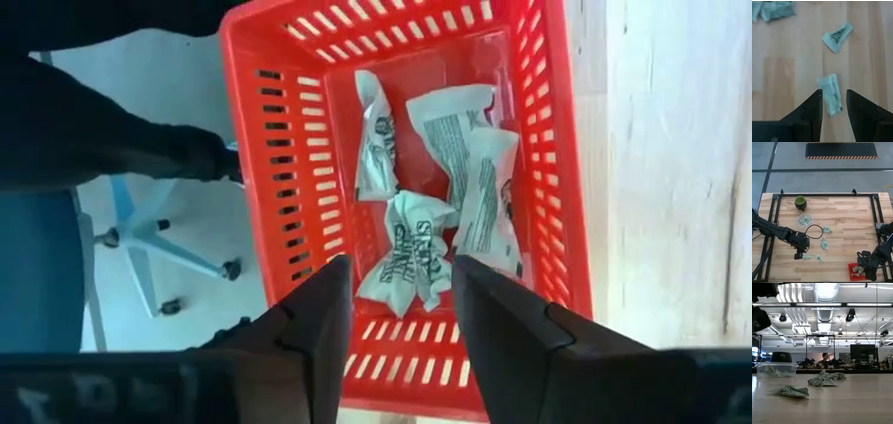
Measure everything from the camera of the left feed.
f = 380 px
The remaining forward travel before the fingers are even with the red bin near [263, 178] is 4.8 cm.
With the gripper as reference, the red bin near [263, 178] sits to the left.
